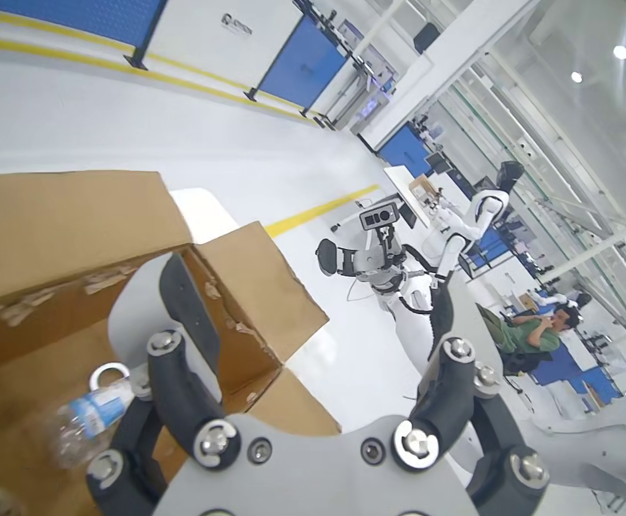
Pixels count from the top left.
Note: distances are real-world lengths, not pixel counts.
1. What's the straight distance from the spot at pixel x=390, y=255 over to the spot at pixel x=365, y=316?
Roughly 1.801 meters.
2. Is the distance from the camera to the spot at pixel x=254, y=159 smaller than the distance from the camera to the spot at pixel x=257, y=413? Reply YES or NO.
NO.
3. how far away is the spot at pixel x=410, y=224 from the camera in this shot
Roughly 2.464 meters.
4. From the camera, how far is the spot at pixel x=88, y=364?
Roughly 0.368 meters.
